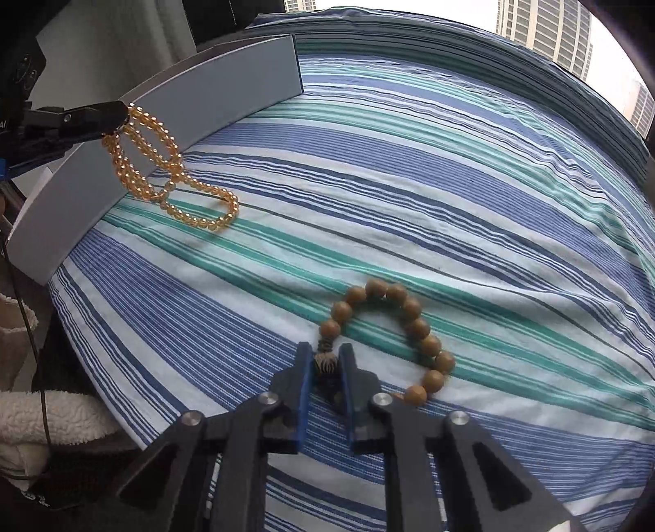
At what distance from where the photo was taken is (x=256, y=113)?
0.273 meters

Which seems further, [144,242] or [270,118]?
[270,118]

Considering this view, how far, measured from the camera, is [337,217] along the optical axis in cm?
17.1

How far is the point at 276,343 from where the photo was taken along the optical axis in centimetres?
13.4

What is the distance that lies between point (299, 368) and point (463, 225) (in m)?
0.147

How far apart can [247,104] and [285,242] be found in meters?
0.237

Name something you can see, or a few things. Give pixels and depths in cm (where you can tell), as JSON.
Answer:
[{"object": "striped bedsheet", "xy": [450, 184], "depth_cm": 17.8}, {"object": "amber bead strand", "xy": [163, 172]}, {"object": "wooden bead bracelet", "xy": [409, 331]}]

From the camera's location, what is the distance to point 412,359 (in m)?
0.123

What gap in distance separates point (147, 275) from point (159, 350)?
6.7 cm

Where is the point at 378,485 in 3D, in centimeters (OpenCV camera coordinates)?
(2.7, 10.1, 9.3)

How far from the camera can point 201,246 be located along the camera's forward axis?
0.173m

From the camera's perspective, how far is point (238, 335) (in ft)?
0.454

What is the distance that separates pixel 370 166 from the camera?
19.4cm

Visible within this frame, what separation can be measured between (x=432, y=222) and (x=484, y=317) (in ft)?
0.242

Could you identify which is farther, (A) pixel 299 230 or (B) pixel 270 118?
(B) pixel 270 118

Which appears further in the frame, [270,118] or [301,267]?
[270,118]

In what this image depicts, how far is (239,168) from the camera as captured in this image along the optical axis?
21.2 centimetres

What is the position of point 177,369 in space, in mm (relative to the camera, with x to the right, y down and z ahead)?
(-91, 54, 131)
